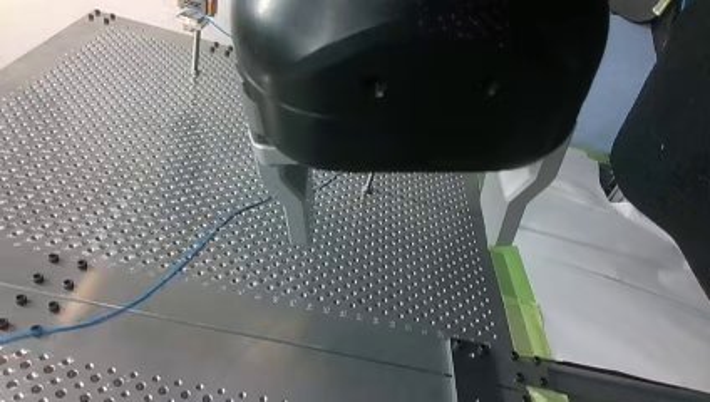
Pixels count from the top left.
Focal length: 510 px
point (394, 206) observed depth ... 30.9 inches
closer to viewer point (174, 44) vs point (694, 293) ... Point (694, 293)
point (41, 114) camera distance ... 28.7 inches
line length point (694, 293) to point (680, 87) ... 15.3 inches
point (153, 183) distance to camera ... 26.7 inches
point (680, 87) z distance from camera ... 37.4 inches
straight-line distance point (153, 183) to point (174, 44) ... 18.0 inches
